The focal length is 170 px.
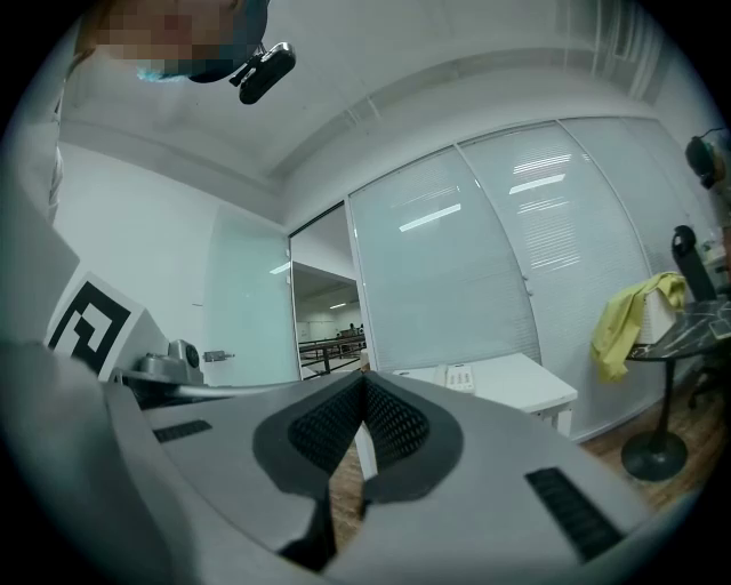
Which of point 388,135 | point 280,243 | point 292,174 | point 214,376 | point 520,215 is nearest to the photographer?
point 520,215

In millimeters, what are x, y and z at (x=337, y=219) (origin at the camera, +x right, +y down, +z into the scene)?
(-300, -725, 1719)

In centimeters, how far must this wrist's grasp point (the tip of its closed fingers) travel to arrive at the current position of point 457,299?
102.4

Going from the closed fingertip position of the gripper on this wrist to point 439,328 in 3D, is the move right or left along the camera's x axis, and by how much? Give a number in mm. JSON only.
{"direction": "right", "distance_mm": 455}

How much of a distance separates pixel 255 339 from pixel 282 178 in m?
2.334

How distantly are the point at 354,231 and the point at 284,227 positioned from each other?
3.527ft

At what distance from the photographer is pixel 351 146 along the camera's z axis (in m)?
1.635

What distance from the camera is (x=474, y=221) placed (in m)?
0.954

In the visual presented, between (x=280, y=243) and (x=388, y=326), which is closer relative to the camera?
(x=388, y=326)

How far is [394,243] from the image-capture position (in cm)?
122.8

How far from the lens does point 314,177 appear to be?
6.146 ft

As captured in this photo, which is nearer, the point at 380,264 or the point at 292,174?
the point at 380,264

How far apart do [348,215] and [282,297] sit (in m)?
1.054

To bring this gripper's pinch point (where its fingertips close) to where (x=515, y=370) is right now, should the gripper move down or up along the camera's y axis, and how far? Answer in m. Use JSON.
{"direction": "down", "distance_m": 0.300}

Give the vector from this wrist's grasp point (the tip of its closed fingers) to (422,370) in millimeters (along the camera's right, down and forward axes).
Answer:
(342, 438, 843)

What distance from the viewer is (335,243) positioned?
2083 mm

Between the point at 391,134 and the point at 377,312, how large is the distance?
1.746 m

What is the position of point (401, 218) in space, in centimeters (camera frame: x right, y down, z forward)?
(26.4, -52.7, 122.4)

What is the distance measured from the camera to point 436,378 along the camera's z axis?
0.607 meters

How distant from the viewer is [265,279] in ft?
5.167

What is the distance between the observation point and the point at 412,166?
122.7 cm

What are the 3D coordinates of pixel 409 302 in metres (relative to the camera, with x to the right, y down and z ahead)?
(0.286, 0.087, 1.117)

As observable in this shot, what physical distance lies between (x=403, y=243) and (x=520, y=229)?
0.766 m

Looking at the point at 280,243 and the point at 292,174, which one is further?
the point at 292,174

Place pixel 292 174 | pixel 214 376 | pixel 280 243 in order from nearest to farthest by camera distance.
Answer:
pixel 214 376 < pixel 280 243 < pixel 292 174

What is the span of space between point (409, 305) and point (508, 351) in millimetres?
662

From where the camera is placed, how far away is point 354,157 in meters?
1.578
